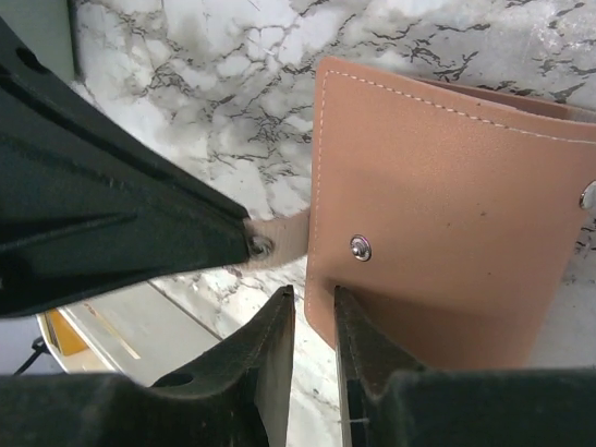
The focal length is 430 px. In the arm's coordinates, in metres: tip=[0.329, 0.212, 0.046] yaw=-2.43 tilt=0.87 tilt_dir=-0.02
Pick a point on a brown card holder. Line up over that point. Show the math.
Brown card holder: at (462, 182)
Spot straight below the gripper: (322, 292)
Error right in the image ≈ 0.050 m
Error up in the image ≈ 0.046 m
Image right, in the arm's axes = (cos(yaw), sin(yaw)) = (cos(-2.43), sin(-2.43)) = (-0.757, -0.653)
Image up, in the arm's axes = (-sin(yaw), cos(yaw)) = (0.653, -0.757)
Move = error right × image right + error up × image up = 0.050 × (-0.757, -0.653) + 0.046 × (0.653, -0.757) = (-0.008, -0.067) m
Goal = tip + move = (0.329, 0.212) + (-0.008, -0.067) = (0.321, 0.145) m
Distance to move = √((-0.008)² + (-0.067)²) = 0.067 m
Lined up before the move (within 0.02 m)? 0.067 ≥ 0.02, so no
